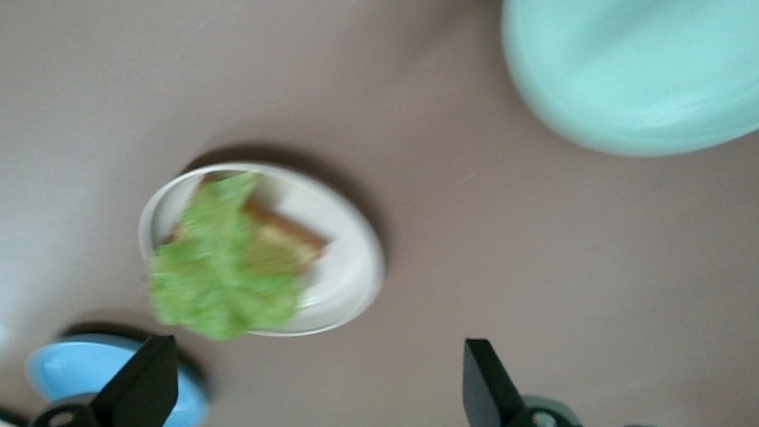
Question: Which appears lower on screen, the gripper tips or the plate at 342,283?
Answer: The gripper tips.

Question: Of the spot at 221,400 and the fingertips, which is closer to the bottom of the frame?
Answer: The spot at 221,400.

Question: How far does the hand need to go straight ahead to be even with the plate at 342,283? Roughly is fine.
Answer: 26 cm.

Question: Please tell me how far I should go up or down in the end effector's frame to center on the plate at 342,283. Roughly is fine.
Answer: Down 7 cm.

